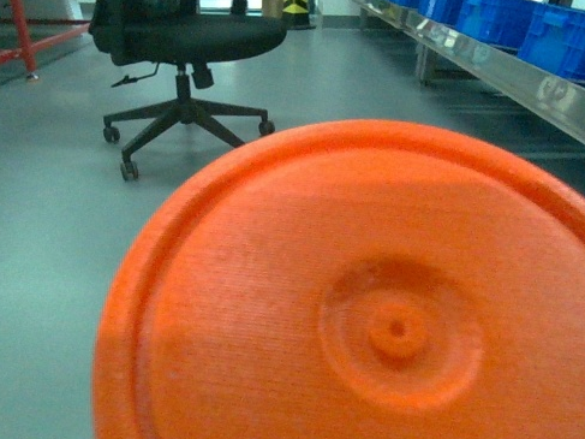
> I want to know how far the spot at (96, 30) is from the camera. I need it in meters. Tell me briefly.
Measured from the camera, the spot at (96, 30) is 1.490 meters away.
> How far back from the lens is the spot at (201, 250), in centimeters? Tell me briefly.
The spot at (201, 250) lies at roughly 8.3 centimeters from the camera.
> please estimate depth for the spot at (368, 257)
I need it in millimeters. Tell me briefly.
The z-distance from the camera to the spot at (368, 257) is 81 millimeters.
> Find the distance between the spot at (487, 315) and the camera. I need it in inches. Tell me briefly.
The camera sees the spot at (487, 315) at a depth of 3.1 inches.
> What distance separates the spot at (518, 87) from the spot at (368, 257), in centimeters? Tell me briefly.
A string stretched from the spot at (518, 87) to the spot at (368, 257) would measure 149.5 centimeters.
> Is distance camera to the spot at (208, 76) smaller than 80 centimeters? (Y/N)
N.
